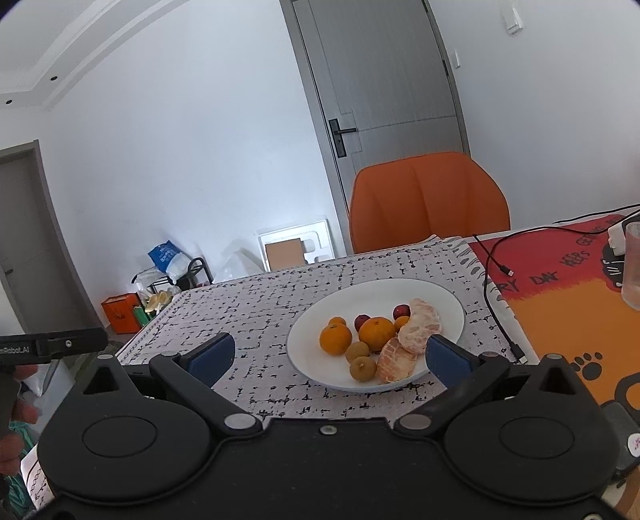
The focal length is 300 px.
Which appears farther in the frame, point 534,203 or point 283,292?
point 534,203

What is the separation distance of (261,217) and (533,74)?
1.681 meters

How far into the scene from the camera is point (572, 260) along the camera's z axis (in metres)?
0.381

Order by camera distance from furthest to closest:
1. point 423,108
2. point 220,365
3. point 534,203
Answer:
point 423,108
point 534,203
point 220,365

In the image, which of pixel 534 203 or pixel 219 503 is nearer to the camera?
pixel 219 503

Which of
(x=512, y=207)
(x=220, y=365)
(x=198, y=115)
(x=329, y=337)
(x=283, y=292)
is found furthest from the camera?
(x=198, y=115)

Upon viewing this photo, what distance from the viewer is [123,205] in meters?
1.905

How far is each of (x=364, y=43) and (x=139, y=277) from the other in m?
2.154

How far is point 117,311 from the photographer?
6.891 feet

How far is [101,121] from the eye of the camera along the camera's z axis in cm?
163.7

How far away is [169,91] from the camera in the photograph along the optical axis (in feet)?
5.126

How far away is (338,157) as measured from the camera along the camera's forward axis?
1.676 m

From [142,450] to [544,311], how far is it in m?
0.411

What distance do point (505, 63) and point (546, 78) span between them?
280mm

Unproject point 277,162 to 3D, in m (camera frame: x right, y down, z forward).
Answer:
(-0.310, -0.615, 1.726)

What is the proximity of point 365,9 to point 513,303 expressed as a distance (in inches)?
72.15

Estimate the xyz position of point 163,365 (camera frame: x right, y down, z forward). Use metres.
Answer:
(-0.050, 0.030, 0.076)

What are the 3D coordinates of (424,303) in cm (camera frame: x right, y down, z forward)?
(11.7, 4.8, 35.2)

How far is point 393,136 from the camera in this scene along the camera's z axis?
5.224ft

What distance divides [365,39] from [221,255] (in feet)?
5.574

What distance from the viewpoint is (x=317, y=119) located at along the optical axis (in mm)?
1593

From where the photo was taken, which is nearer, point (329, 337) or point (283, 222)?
point (329, 337)

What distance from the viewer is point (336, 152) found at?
166.5 centimetres
